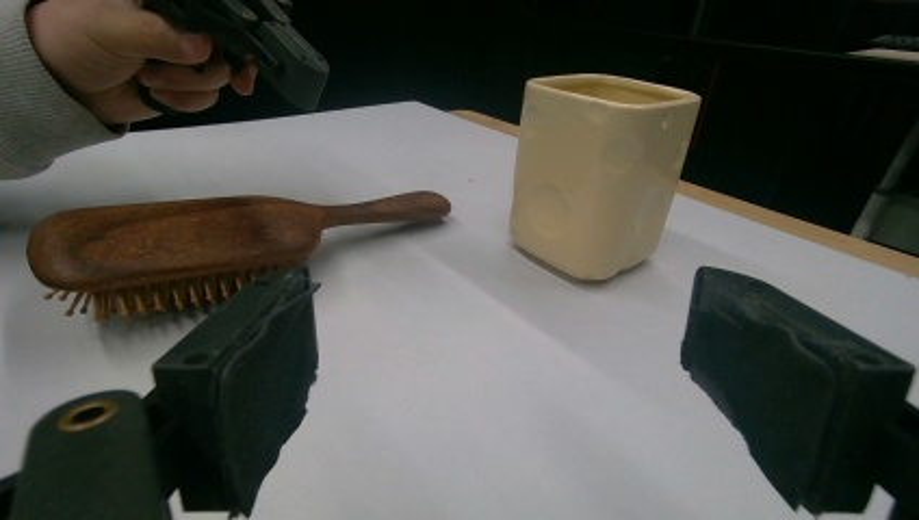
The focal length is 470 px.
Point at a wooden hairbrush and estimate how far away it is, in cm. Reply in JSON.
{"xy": [157, 256], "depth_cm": 22.6}
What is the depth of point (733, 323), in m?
0.08
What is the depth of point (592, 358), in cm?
23.5
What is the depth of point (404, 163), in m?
0.47
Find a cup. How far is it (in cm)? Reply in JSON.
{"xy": [607, 124], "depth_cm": 23.9}
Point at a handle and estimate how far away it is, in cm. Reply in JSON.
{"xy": [412, 206], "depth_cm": 33.0}
